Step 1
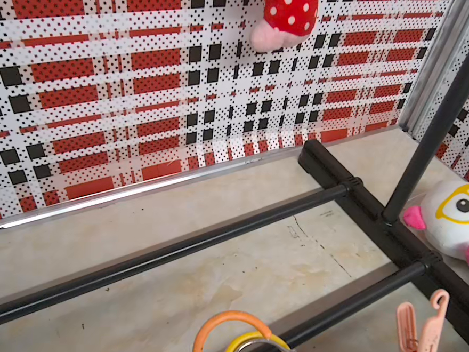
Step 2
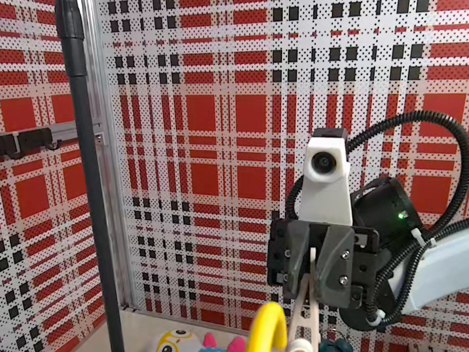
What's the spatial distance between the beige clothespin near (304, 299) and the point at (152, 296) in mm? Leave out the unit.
796
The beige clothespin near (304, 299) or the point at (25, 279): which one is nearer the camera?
beige clothespin near (304, 299)
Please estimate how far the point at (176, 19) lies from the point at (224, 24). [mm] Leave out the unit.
106
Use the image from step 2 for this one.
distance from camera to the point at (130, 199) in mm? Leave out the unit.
932
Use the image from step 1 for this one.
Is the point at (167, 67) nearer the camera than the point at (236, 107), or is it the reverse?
point at (167, 67)
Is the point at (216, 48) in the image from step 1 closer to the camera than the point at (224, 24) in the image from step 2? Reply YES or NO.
YES.
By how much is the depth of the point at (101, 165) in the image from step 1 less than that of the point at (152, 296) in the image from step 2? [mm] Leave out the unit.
426
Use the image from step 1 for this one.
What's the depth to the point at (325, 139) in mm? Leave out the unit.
746
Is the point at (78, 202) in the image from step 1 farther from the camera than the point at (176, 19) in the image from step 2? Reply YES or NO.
NO.
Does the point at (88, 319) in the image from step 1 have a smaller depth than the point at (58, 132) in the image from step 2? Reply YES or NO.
YES.
